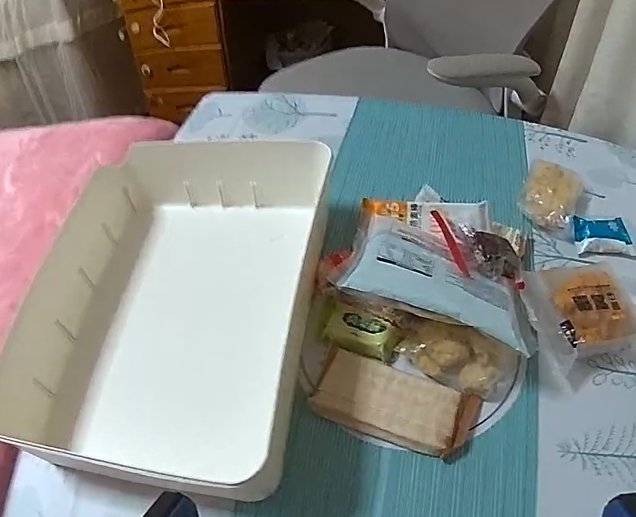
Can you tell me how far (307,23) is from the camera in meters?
1.74

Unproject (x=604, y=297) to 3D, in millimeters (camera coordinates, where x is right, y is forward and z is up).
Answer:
(259, 387, -27)

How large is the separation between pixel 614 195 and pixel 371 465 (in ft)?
1.50

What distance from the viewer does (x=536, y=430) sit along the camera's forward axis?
352 mm

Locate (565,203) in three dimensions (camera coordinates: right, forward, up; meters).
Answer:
(0.266, 0.483, 0.070)

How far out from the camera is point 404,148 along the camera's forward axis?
23.25 inches

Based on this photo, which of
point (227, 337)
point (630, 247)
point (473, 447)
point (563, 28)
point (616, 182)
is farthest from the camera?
point (563, 28)

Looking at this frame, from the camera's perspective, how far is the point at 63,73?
54.96 inches

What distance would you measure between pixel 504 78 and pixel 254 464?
0.69 metres

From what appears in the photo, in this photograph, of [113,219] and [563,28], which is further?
[563,28]

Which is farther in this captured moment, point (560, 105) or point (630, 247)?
point (560, 105)

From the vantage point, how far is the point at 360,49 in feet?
3.76

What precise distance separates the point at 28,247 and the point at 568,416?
805mm

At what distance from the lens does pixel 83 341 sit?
43.7 cm

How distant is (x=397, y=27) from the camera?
1116 millimetres

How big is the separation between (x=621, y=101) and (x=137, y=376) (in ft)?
2.32

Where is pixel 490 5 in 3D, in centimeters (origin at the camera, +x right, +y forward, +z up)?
(31.7, 85.0, 53.4)

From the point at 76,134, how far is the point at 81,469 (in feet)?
2.52

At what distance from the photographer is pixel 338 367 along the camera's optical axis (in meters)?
0.39

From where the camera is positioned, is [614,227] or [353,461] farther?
[614,227]

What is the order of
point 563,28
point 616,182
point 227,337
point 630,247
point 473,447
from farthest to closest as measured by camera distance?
point 563,28, point 616,182, point 630,247, point 227,337, point 473,447

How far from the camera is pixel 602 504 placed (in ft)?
1.00

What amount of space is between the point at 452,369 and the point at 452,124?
0.38m
